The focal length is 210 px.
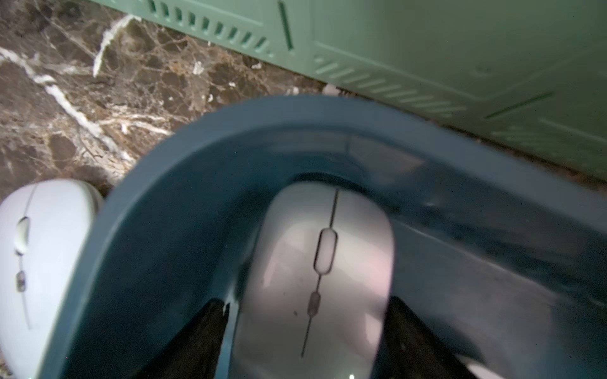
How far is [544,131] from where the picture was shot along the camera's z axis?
0.250ft

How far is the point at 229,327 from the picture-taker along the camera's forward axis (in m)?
0.105

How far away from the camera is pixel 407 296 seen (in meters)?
0.104

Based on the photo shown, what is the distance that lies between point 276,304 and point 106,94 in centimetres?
13.3

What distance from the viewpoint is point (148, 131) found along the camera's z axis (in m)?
0.112

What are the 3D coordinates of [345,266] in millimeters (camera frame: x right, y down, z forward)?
(16, 27, 80)

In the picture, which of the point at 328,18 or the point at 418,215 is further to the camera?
the point at 418,215

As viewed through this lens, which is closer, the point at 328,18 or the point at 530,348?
the point at 328,18

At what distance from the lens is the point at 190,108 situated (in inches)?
4.32

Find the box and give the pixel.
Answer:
(164, 196)

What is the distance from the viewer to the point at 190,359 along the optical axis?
0.220ft

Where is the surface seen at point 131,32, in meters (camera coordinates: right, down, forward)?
(-0.088, -0.076, 0.110)

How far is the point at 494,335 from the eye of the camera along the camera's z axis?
0.333ft

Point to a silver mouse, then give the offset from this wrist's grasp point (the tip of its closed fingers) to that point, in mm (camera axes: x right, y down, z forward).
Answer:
(315,262), offset (5, -25, -16)

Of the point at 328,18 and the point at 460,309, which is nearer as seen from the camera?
the point at 328,18

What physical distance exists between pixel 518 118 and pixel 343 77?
0.064 meters

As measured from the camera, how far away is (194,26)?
97 mm

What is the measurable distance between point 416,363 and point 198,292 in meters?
0.083
